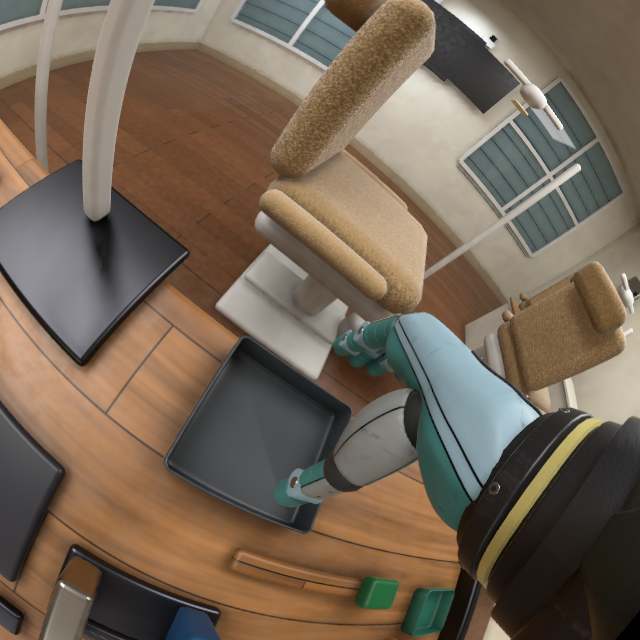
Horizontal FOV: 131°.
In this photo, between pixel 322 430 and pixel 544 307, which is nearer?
pixel 322 430

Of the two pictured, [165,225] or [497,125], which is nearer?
[165,225]

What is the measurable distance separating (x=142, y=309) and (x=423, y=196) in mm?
4172

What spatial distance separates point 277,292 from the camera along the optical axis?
4.815ft

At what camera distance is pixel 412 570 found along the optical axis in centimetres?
33.4

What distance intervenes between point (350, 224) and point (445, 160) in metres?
3.354

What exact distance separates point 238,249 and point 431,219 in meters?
3.286

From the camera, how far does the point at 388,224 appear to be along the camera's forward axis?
103.2 centimetres

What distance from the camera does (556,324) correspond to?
49.40 inches

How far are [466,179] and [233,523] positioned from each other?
4258mm

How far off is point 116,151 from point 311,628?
7.721 ft

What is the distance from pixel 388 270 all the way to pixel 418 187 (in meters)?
3.404

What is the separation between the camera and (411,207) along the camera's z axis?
3.538 m

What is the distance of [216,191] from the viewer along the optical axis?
166.5 centimetres

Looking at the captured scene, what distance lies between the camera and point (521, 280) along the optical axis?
385.4 centimetres

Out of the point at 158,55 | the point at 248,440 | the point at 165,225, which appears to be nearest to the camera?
the point at 248,440

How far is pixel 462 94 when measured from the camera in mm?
2408

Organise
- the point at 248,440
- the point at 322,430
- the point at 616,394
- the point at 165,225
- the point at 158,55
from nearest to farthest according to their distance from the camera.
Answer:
the point at 248,440 < the point at 322,430 < the point at 165,225 < the point at 616,394 < the point at 158,55

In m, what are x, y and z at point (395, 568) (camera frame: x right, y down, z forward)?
(0.124, 0.409, 0.323)

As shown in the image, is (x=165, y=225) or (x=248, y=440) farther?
(x=165, y=225)

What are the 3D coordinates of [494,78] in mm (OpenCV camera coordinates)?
(2070, -2865, 1978)

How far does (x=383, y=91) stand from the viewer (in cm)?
66.4

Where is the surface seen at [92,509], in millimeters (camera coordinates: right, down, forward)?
(-236, 197, 175)
